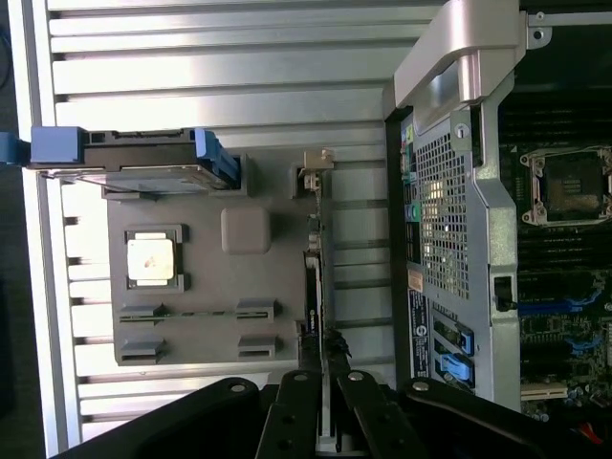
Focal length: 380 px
[INFO] line length the open case seen at (450,239) to the table seen at (220,86): 26.1 cm
[INFO] line length the grey holder seen at (200,288) to the gpu seen at (314,278): 13.2 cm
[INFO] line length the surface at (348,104) to the surface at (478,60): 17.4 cm
[INFO] line length the surface at (252,97) to the surface at (108,189): 16.0 cm
[INFO] line length the surface at (87,234) to the surface at (547,338): 46.6 cm
[INFO] the gpu seen at (314,278) distance from viewpoint: 29.7 cm
[INFO] sensor-to-grey holder seen at (200,288) distance: 36.8 cm
